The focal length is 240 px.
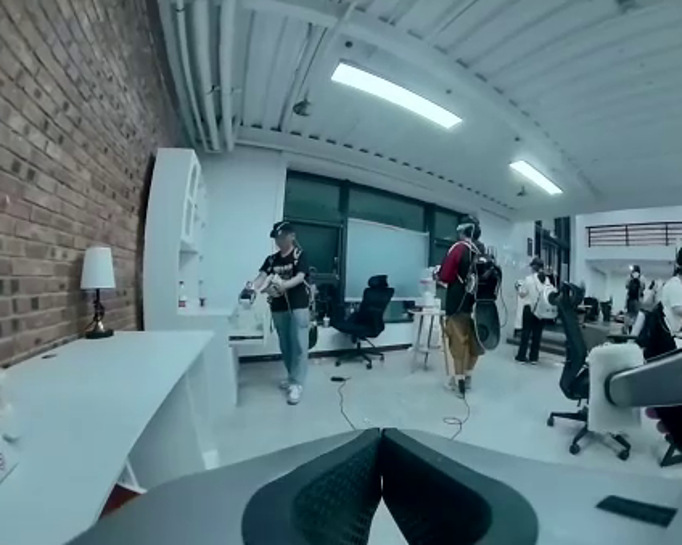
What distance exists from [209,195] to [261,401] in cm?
238.0

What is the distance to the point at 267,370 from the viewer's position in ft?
8.641

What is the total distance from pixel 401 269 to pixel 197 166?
10.646ft

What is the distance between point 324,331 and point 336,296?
0.660 meters

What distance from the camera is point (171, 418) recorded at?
0.701 metres

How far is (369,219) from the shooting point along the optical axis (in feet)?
12.975

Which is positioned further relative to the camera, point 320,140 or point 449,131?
point 320,140

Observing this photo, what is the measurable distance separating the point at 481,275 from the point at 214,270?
9.317ft

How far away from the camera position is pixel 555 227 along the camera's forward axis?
4063 mm

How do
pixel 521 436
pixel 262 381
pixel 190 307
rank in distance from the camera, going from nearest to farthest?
pixel 521 436
pixel 190 307
pixel 262 381

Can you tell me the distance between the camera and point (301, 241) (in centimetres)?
356.6

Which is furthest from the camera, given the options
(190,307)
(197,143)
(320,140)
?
(320,140)

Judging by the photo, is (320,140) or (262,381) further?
(320,140)

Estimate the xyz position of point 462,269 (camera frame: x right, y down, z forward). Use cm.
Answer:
(108.3, -5.2, 202.7)

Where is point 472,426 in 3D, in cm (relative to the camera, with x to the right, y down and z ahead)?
(94.7, 112.4, 139.4)

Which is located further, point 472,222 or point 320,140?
point 320,140

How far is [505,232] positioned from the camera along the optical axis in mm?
4477

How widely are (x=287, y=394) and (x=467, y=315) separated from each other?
5.905 ft

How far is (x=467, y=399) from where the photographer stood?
182.0cm

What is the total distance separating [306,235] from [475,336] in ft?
8.649

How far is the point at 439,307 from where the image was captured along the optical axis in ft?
10.777

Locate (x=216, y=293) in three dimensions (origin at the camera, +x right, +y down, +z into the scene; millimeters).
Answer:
(-1464, 213, 2764)

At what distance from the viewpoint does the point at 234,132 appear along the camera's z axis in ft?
9.022
